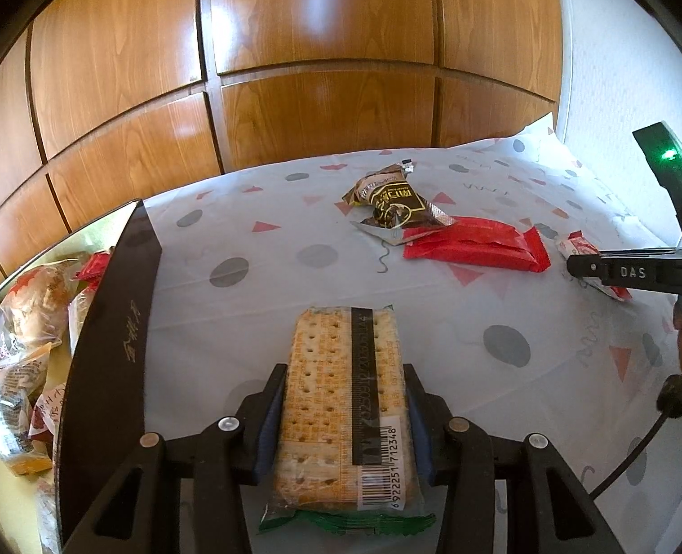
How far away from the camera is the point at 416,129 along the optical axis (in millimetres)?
441

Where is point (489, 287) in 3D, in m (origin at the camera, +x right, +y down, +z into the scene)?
(0.098, 0.005, 0.163)

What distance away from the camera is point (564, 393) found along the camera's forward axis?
3.83 inches

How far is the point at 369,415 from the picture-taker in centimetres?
8.5

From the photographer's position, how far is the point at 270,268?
18.5 centimetres

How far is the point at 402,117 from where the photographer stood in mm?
422

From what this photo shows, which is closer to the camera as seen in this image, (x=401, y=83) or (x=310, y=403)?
(x=310, y=403)

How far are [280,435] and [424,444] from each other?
1.84 inches

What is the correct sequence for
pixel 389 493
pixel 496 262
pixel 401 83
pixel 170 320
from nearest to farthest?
pixel 389 493, pixel 170 320, pixel 496 262, pixel 401 83

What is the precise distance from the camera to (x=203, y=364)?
124 millimetres

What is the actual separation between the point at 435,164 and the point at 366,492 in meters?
0.406

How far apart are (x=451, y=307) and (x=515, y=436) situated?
82mm

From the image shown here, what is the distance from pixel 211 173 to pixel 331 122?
0.711ft

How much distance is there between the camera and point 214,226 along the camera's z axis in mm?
239

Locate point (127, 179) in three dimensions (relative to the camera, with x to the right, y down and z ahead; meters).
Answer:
(-0.375, -0.181, 0.357)

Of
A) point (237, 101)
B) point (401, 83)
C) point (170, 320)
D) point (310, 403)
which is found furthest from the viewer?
point (401, 83)

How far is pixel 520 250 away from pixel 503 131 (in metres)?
0.472

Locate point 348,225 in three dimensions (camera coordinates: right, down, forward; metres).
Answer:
(0.006, -0.043, 0.229)

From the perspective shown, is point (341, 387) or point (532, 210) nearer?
point (341, 387)

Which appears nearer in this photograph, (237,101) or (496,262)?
(496,262)

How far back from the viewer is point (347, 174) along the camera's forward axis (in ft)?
1.076

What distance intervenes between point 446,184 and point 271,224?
212 millimetres

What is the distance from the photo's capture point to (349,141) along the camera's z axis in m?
0.434
